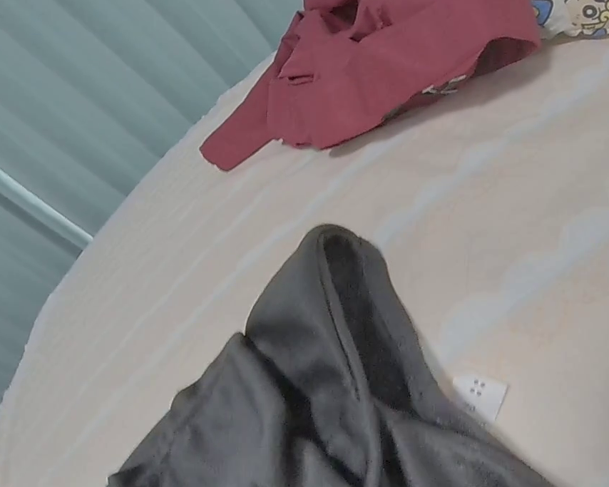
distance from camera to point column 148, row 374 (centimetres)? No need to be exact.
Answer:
27cm
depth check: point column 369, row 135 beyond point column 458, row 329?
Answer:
Yes
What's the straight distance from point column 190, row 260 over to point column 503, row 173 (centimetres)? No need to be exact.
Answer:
28cm
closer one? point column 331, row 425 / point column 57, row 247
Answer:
Point column 331, row 425
